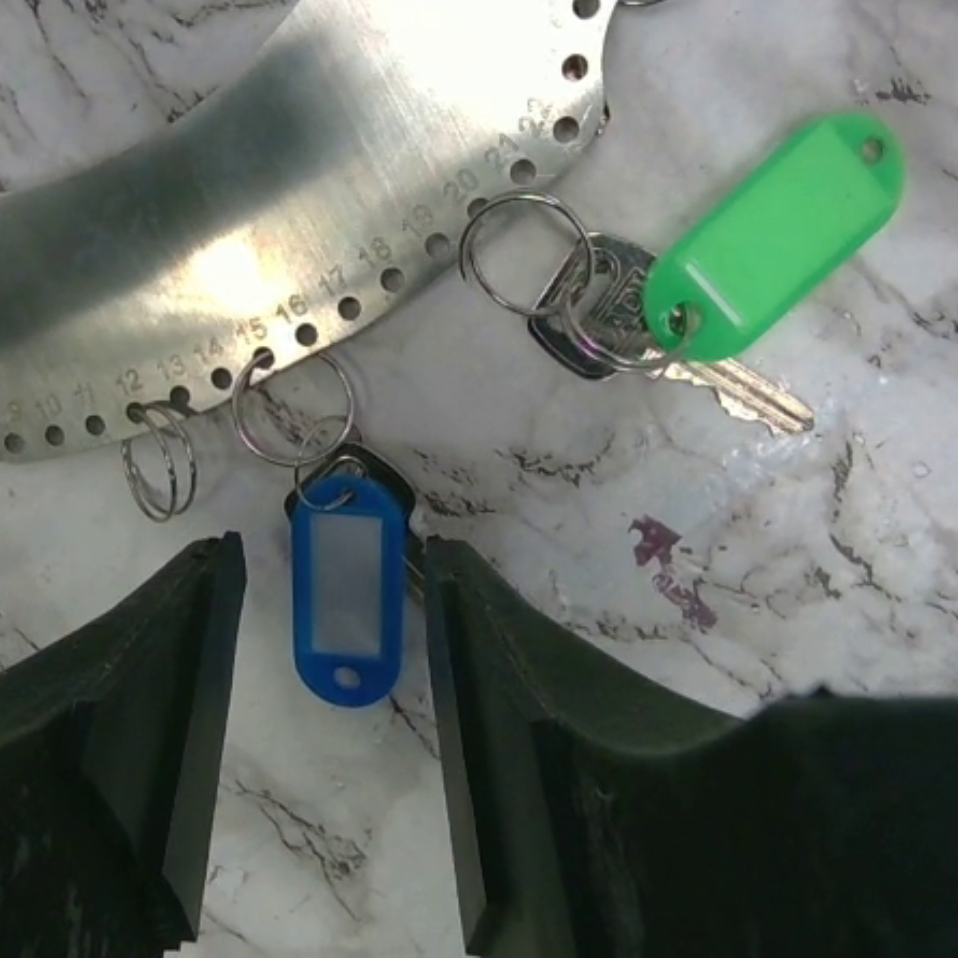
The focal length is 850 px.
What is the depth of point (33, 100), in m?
0.164
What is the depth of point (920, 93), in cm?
13.7
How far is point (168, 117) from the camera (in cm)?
16.0
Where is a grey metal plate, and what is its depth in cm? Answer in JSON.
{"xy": [300, 205], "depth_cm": 15.8}
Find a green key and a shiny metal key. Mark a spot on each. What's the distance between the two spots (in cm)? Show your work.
Green key: pixel (832, 184), depth ≈ 13.8 cm
Shiny metal key: pixel (754, 399), depth ≈ 15.1 cm
Difference in the image plane ≈ 3.6 cm
Depth difference = 15.1 - 13.8 = 1.3 cm
Straight-line distance = √(difference in the image plane² + depth difference²) = √(3.6² + 1.3²) = 3.8 cm
